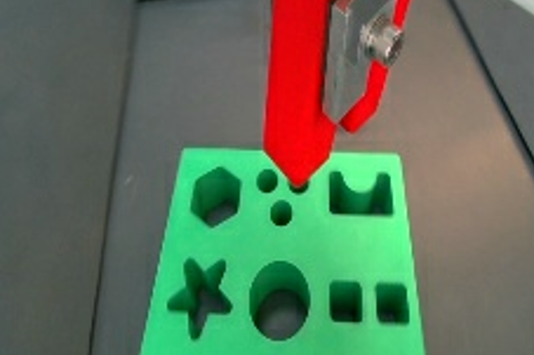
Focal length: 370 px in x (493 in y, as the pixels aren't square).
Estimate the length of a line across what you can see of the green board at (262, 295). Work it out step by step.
Physical size ~ 22.7 cm
Edge pixels: (154, 295), (417, 295)
Size in the image = 417 - 154 = 263 px
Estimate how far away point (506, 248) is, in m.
0.383
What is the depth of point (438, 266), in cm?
37.6
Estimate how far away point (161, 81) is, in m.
0.512
